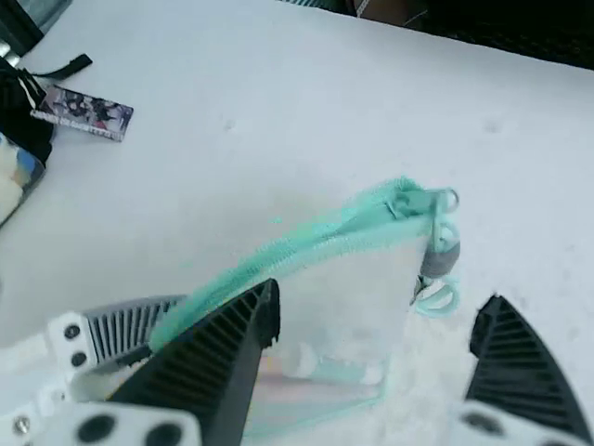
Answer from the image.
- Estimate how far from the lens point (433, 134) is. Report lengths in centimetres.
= 43.8
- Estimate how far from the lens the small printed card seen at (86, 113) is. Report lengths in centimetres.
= 50.3
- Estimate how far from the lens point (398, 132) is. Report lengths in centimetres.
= 44.8
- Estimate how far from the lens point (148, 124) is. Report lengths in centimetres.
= 51.7
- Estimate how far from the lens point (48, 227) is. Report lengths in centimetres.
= 46.7
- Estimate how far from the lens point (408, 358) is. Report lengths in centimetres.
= 34.1
